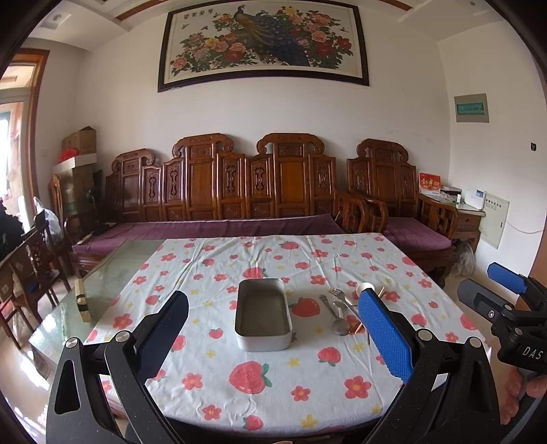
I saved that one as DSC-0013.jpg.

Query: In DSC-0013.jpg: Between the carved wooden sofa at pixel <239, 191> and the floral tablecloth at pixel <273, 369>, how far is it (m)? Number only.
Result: 1.36
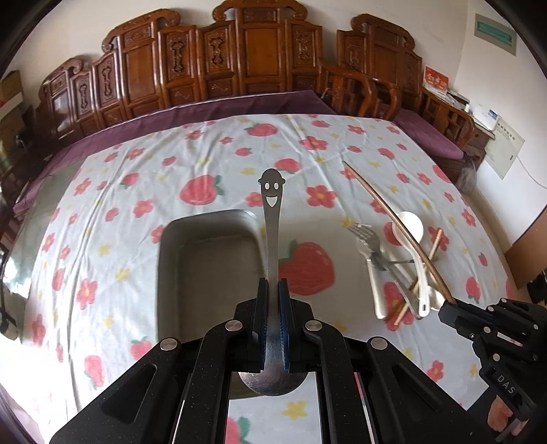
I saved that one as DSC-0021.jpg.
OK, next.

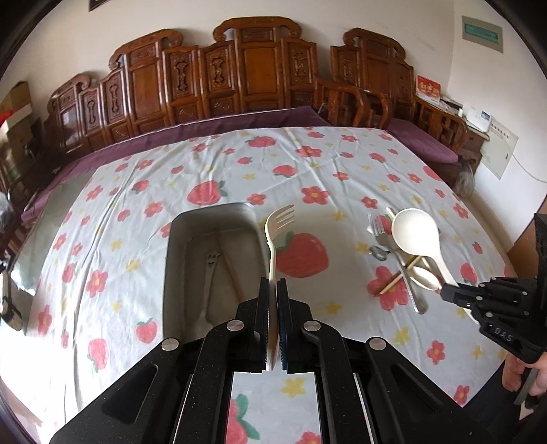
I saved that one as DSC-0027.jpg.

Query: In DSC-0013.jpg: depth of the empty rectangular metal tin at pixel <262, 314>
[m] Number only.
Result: 0.51
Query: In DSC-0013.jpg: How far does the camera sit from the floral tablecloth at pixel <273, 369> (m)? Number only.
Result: 0.36
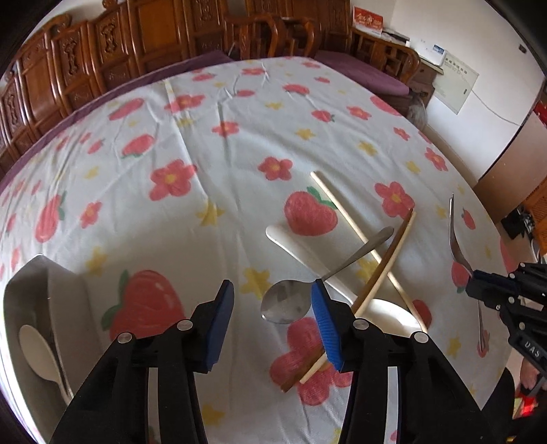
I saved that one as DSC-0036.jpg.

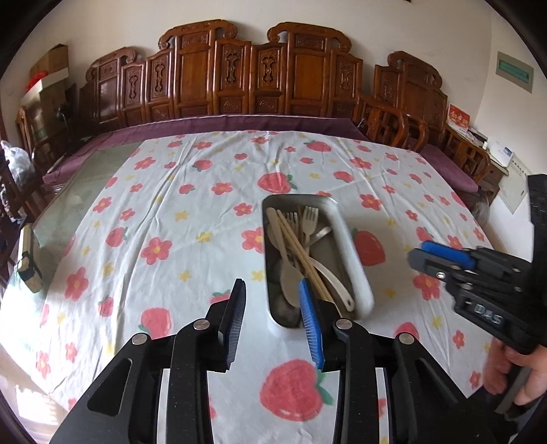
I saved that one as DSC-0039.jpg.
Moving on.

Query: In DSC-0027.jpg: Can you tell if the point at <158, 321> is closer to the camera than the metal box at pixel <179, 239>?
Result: yes
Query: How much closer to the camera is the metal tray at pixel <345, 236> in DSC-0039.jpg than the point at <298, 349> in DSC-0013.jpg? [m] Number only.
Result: 0.11
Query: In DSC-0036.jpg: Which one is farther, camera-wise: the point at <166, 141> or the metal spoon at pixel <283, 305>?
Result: point at <166, 141>
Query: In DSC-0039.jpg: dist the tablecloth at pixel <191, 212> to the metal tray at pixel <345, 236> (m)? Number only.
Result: 0.27
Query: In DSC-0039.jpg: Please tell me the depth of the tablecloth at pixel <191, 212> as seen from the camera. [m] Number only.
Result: 0.37
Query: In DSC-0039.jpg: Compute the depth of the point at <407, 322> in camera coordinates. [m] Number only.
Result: 0.24
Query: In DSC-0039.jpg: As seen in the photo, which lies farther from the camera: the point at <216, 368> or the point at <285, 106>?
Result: point at <285, 106>
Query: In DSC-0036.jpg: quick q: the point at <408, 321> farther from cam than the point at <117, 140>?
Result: no
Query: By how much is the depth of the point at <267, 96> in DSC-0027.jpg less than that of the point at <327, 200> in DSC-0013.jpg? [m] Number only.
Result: 0.52
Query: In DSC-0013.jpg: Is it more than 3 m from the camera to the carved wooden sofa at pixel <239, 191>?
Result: no
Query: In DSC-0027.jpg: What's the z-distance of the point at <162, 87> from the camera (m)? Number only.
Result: 0.90
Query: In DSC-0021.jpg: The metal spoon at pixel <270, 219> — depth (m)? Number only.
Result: 0.15
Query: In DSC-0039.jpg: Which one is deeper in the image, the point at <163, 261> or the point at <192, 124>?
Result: point at <192, 124>
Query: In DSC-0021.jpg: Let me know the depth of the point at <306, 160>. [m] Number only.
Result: 0.41
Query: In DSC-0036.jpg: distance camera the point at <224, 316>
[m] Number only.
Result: 0.09
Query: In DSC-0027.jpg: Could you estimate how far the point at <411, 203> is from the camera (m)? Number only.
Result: 0.38
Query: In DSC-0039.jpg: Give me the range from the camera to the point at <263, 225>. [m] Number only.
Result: 0.29
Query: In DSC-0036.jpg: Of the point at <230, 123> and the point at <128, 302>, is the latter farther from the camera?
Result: no
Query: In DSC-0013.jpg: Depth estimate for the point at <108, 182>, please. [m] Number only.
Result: 1.52
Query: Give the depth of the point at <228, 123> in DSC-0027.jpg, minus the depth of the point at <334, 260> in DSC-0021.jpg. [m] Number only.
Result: 0.68
